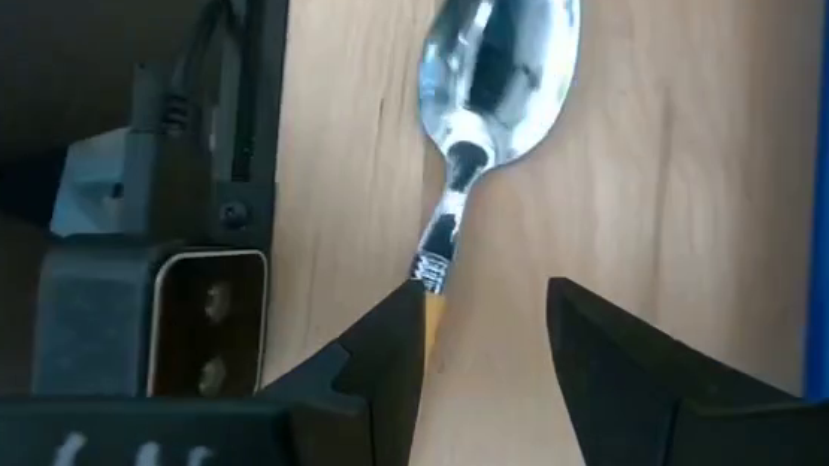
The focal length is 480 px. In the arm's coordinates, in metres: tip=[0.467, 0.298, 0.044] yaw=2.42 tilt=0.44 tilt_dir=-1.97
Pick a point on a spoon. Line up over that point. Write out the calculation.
Spoon: at (498, 47)
Where the gripper would land: (488, 285)
Error right in the picture ≈ 0.004 m
Error up in the picture ≈ 0.065 m
Picture right, in the arm's axes = (cos(yaw), sin(yaw)) = (cos(2.42), sin(2.42)) = (-0.751, 0.661)
Picture up, in the arm's axes = (-sin(yaw), cos(yaw)) = (-0.661, -0.751)
Move = error right * picture right + error up * picture up = 0.004 * (-0.751, 0.661) + 0.065 * (-0.661, -0.751) = (-0.046, -0.046) m
Target = tip + move = (0.467, 0.298) + (-0.046, -0.046) = (0.421, 0.252) m
Distance to move = sqrt((-0.046)^2 + (-0.046)^2) = 0.065 m
Already lined up (within 0.02 m)? 0.065 >= 0.02, so no
